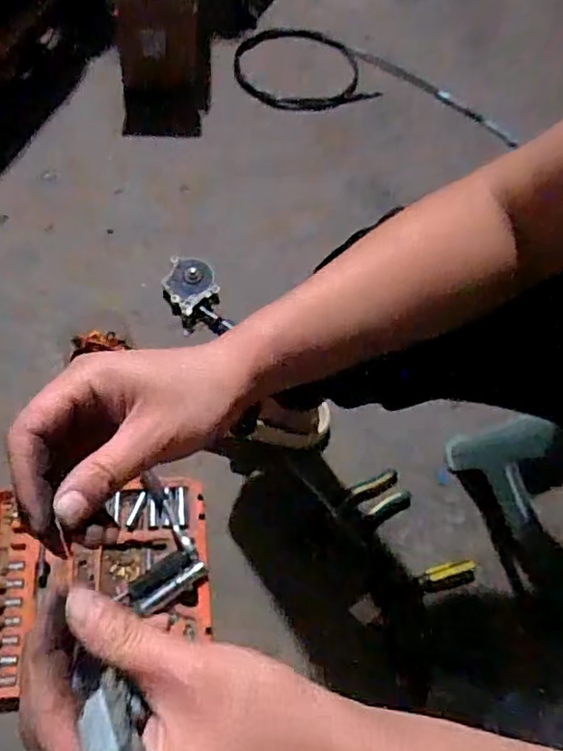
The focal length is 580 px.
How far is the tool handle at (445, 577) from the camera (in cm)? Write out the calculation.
Endpoints: (417, 584), (476, 570)
Physical span ≈ 8.1 cm
Span in the image = √((476 - 417)² + (584 - 570)²) = 61 px
Distance = focal length · physical span / span in the image = 580 · 8.1 / 61 = 77.0 cm
